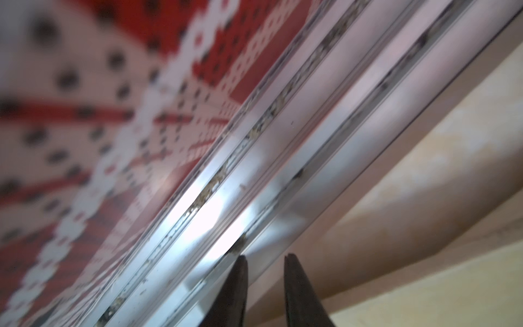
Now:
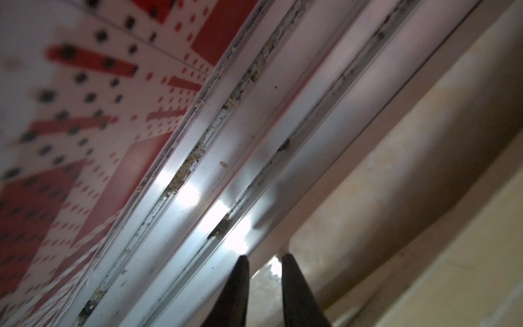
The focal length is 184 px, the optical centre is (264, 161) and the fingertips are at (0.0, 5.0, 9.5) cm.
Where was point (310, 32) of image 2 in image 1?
[324, 78]
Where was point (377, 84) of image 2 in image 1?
[381, 126]
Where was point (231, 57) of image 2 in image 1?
[256, 97]
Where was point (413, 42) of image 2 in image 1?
[413, 93]
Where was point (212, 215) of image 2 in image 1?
[229, 233]
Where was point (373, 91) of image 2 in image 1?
[378, 132]
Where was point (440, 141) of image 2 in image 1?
[439, 180]
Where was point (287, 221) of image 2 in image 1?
[297, 243]
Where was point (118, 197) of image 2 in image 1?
[152, 211]
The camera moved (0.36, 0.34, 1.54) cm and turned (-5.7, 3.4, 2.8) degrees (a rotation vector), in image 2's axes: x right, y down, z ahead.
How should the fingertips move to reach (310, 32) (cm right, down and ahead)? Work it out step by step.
In image 1: (324, 78)
Lens distortion: small
Without the rotation = (324, 78) rotated by (5.7, -3.4, -2.8) degrees = (310, 54)
Disparity in y = 54 − 32 = 22 px
Pixels from centre = 54 − 161 = -107 px
Depth = (focal length × move down − pixels from centre × move ahead) ÷ disparity = (184 × 0.34 − (-107) × 1.54) ÷ 22 = (62.56 − (-164.78)) ÷ 22 = 227.34 ÷ 22 = 10.3 cm
Right of the camera ≈ 2.6 cm
Down from the camera ≈ -6.7 cm
Offset = (right, down, depth) − fingertips = (2.6, -6.7, 10.3) − (0.0, 5.0, 9.5) = (2.6, -11.7, 0.8) cm
Would closing now pinch that exact spot? no
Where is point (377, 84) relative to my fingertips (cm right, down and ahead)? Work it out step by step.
In image 1: (381, 126)
Lens distortion: small, but non-square pixels can throw off triangulation
Depth by eye ≈ 8.9 cm
Right of the camera ≈ 5.5 cm
Down from the camera ≈ -3.5 cm
Offset = (right, down, depth) − fingertips = (5.5, -3.5, 8.9) − (0.0, 5.0, 9.5) = (5.5, -8.5, -0.6) cm
Would closing now pinch that exact spot? no
